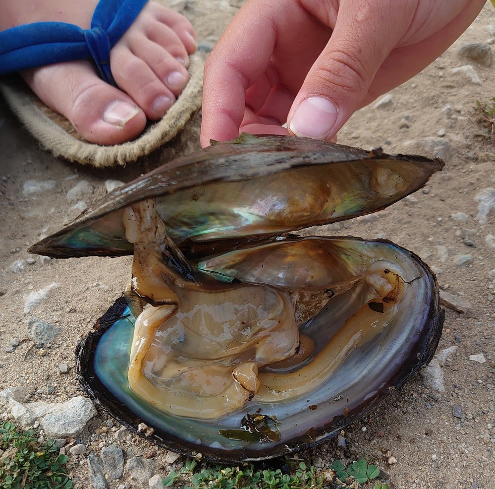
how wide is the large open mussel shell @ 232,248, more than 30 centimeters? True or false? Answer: False
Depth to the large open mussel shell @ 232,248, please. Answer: 24.9 centimeters
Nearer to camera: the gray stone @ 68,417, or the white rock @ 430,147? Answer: The gray stone
